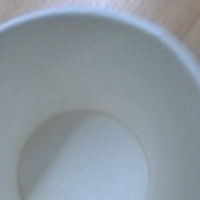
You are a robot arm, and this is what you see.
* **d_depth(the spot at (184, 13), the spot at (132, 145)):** 0.029 m
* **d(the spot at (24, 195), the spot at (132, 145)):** 0.046 m
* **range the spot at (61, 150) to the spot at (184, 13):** 0.077 m
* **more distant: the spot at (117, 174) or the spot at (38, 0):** The spot at (38, 0)
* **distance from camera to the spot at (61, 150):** 0.147 m
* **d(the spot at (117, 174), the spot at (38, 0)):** 0.084 m
